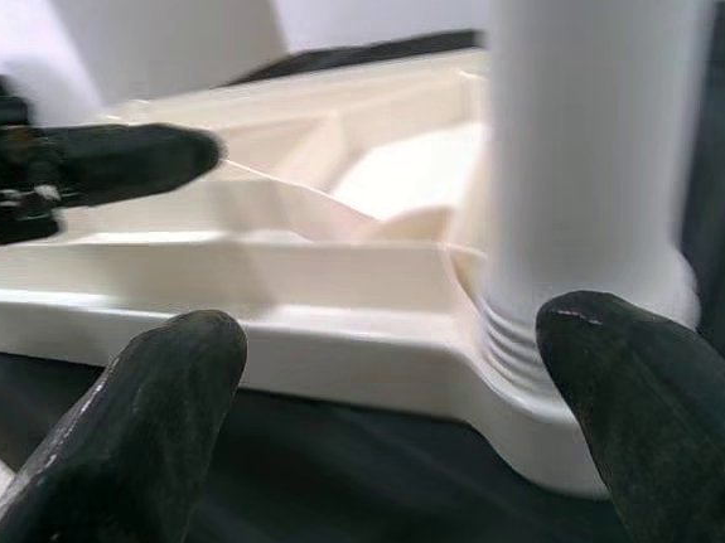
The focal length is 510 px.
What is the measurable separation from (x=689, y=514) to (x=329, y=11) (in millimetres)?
914

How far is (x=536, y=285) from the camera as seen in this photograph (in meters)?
0.131

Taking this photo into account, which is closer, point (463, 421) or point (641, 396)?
point (641, 396)

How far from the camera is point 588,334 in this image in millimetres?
84

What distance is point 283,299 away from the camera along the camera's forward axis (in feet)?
0.664

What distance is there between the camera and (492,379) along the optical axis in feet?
0.487

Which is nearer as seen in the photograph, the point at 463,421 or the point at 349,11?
the point at 463,421

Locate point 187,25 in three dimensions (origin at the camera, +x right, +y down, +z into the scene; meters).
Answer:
(-0.296, -0.415, 0.848)

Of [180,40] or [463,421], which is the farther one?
[180,40]

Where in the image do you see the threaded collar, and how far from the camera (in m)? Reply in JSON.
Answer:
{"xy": [515, 339], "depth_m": 0.135}

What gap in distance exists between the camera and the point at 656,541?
0.221 ft

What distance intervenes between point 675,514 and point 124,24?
38.28 inches

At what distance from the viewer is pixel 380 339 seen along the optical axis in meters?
0.172

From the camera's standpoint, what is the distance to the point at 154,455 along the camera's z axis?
62 mm

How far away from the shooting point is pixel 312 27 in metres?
0.862

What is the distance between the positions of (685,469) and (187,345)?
6.9 cm

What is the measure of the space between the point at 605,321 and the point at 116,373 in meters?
0.075

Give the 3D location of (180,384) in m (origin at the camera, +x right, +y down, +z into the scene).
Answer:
(-0.025, 0.016, 0.070)
